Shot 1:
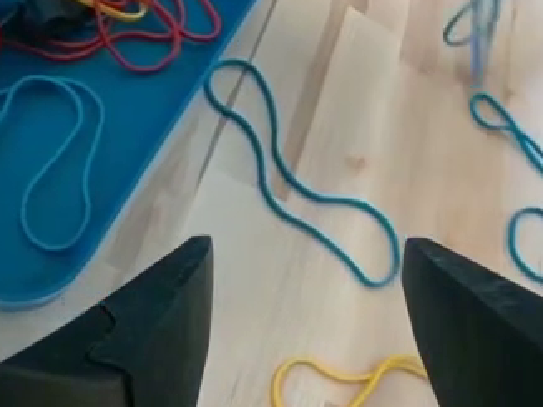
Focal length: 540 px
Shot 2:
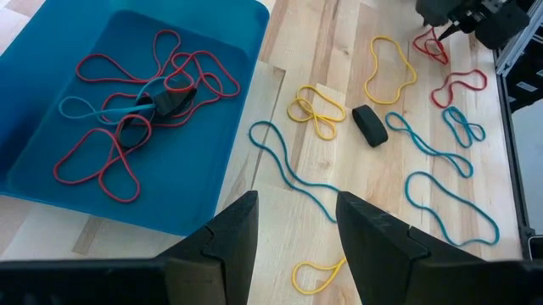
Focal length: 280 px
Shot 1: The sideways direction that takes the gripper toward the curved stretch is right.
